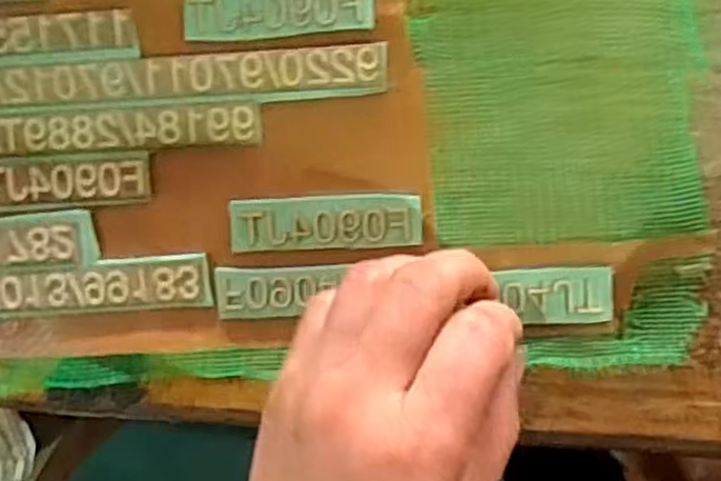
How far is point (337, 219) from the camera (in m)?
0.305
